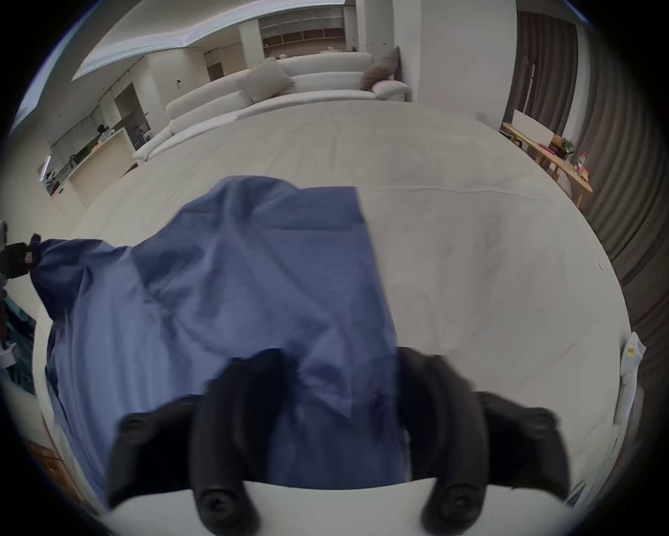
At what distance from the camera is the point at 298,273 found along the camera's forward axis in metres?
0.119

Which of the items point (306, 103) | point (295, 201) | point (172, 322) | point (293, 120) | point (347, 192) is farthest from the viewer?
point (306, 103)

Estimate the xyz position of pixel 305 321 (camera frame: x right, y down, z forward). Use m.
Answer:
(-0.014, 0.026, 0.097)

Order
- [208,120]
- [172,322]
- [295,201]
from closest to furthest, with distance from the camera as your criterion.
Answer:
1. [172,322]
2. [295,201]
3. [208,120]

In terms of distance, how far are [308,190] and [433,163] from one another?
0.170m

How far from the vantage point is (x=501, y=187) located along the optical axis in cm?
18.5

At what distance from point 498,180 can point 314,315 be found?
29.5 cm

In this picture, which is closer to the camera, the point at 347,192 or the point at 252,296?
the point at 252,296

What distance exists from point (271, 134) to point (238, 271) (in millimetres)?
321

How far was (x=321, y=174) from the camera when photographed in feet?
0.663

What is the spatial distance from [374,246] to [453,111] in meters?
0.719

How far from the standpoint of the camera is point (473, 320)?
0.108m

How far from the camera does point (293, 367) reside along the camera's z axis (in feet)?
0.282

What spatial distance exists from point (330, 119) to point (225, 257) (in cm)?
37.1

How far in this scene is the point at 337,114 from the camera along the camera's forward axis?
0.358 m

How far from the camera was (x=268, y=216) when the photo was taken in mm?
140

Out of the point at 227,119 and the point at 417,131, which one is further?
the point at 227,119

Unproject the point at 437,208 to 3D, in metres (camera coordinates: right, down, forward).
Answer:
(0.096, -0.055, 0.163)

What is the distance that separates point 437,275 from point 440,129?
0.363 meters

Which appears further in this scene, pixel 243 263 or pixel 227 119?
pixel 227 119

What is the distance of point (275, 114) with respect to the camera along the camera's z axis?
436mm

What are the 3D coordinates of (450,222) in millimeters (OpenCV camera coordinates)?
(103, -41, 153)

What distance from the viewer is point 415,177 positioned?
7.56 inches
